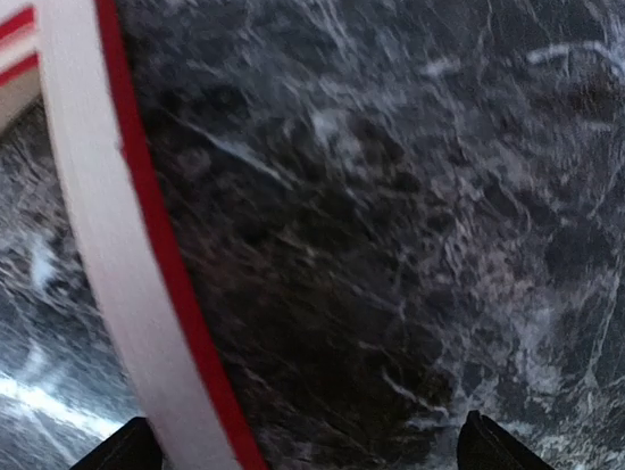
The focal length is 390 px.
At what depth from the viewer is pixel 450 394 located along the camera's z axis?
0.331 ft

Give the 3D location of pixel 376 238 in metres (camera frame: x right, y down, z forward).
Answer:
(0.016, 0.001, 0.099)

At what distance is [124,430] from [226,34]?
106mm

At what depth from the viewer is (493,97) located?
0.101m

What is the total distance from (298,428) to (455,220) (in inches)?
2.79

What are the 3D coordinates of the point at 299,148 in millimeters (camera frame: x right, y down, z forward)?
(-3, -22, 97)

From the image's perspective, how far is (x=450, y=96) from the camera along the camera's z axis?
100mm

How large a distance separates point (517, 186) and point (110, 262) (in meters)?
0.107

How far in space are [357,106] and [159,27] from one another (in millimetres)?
60

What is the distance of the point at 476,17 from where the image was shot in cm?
10.1

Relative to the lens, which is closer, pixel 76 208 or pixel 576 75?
pixel 76 208

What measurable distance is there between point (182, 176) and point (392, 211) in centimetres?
5.5

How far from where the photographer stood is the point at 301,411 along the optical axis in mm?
98

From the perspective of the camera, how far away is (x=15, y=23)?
0.069 meters

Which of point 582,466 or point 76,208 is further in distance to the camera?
point 582,466

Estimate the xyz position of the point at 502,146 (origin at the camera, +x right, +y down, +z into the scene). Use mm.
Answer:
(55, -26, 102)

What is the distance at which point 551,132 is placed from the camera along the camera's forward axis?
0.338 ft

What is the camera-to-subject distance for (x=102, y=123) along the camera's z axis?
0.071m

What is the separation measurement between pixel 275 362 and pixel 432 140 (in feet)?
0.236

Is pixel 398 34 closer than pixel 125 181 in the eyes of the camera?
No

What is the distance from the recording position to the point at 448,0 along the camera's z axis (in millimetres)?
100
